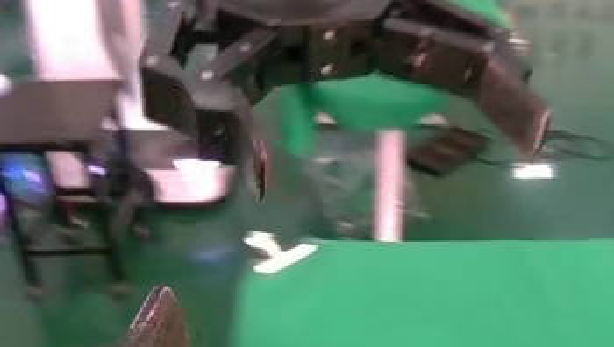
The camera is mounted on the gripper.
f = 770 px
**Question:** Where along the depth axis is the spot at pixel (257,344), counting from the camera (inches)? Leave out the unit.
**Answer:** 30.6

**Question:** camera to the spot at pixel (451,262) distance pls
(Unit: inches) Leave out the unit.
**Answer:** 35.1

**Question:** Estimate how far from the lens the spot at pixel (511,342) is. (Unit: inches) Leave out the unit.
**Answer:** 29.8

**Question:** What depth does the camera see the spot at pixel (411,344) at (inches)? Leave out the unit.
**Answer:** 30.1

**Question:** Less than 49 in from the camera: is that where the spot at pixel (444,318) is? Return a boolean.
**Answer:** True

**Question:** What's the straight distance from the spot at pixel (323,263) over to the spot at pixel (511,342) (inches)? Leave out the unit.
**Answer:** 9.6

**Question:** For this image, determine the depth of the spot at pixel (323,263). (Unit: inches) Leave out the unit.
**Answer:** 35.3

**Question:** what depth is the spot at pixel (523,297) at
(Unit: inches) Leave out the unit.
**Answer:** 32.5

